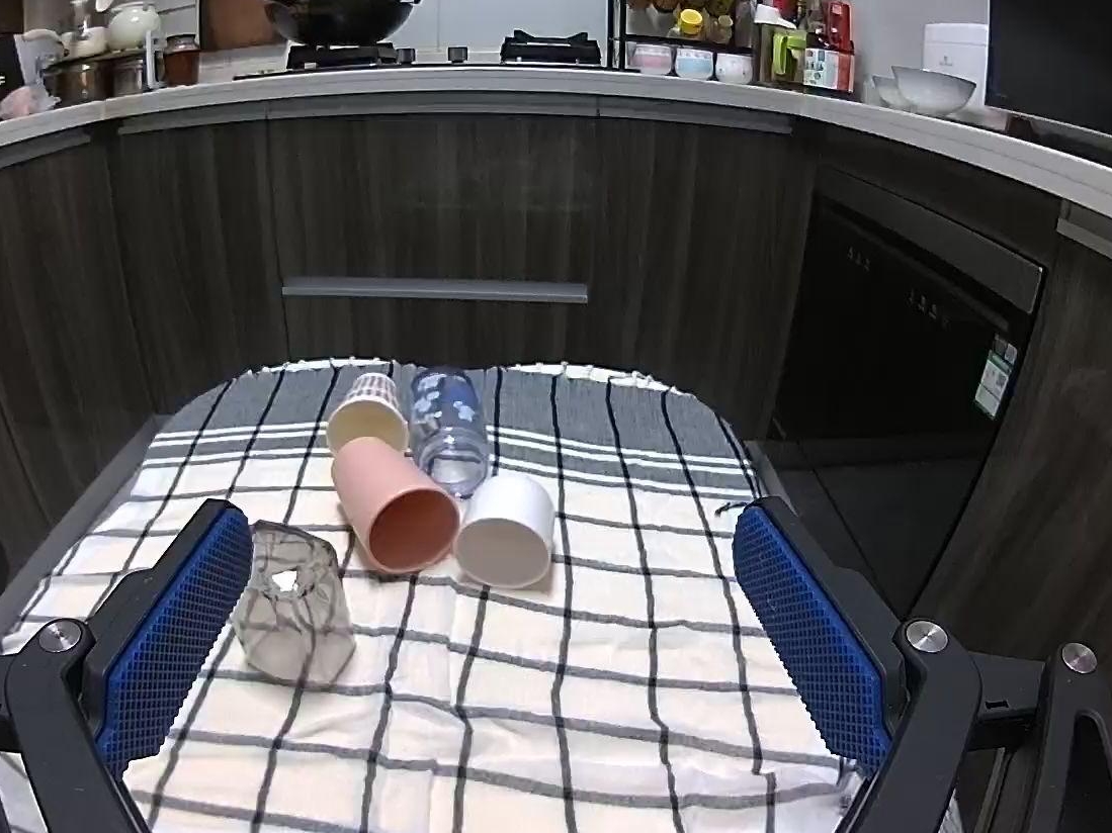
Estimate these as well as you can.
i need to know: does the pink cup located at [407, 523] go farther from the camera or closer to the camera when it's moved to the cloth located at [592, 760]?
closer
Tell me whether the cloth located at [592, 760] needs to go down or up in the image to reach the white cup located at [508, 528].
up
Which side of the pink cup located at [407, 523] is the cloth located at [592, 760] on in the image, left or right?
right
Robot gripper fingers open to 0.038 metres: is the white cup located at [508, 528] narrow enough to fit between them?
No
On the screen, to get to the pink cup located at [407, 523], which vertical direction does the cloth located at [592, 760] need to take?
up
